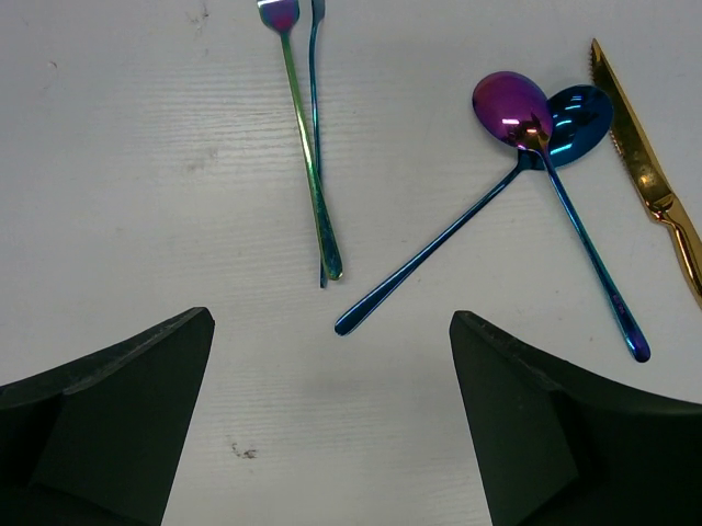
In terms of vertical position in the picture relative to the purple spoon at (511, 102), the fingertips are further down.
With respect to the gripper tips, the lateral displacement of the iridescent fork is 0.02 m left.
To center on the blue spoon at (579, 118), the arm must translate right.
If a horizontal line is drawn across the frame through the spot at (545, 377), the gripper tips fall above it.
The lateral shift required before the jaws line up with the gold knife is 0.19 m right.
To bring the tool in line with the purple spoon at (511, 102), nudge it right.
